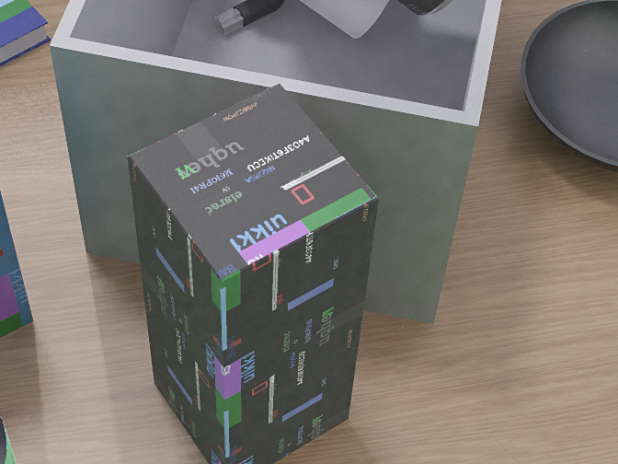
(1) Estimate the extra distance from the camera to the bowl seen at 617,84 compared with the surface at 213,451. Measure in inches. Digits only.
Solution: 7.1
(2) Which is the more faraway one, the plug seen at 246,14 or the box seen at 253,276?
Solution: plug
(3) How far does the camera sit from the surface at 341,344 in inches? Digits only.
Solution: 24.2
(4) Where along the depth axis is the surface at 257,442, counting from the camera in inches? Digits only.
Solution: 25.2
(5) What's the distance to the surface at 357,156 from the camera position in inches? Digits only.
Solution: 24.4
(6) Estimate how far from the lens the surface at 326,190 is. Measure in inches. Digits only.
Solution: 20.9
